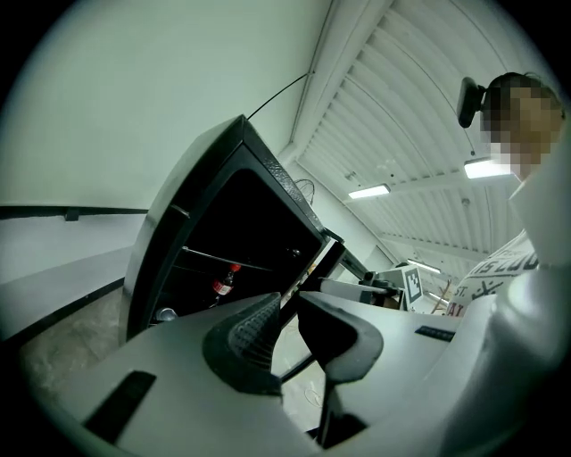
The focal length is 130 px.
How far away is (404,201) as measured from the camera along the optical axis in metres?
2.07

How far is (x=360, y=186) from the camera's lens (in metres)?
2.77

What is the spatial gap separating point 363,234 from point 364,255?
2.333ft

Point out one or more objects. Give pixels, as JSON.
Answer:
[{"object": "shelf", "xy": [227, 261]}]

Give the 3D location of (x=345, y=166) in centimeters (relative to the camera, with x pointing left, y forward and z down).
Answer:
(-126.2, 257.7, -129.7)

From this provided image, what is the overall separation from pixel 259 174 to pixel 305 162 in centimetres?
366.9

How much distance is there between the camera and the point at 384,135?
54.43 inches

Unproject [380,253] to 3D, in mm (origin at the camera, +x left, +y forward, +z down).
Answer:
(-3167, 3942, 864)

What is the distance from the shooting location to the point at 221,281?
31.0cm

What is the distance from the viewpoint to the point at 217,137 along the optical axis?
100 millimetres

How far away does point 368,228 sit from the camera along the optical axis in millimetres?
3844

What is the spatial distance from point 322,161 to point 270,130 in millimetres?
1844

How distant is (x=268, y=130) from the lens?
1.48 metres

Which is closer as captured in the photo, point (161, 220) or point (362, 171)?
point (161, 220)

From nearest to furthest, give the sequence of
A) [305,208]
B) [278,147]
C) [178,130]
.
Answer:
[305,208], [178,130], [278,147]

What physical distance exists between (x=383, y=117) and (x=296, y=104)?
114.3 centimetres

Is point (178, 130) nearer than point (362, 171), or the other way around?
point (178, 130)

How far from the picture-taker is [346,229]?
12.293 ft
